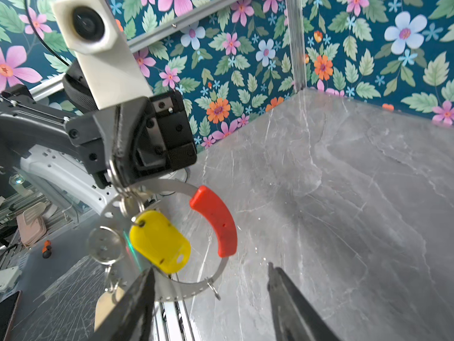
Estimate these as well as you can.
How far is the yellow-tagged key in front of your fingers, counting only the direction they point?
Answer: 22 millimeters.
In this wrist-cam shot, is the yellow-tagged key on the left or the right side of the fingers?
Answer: Left.
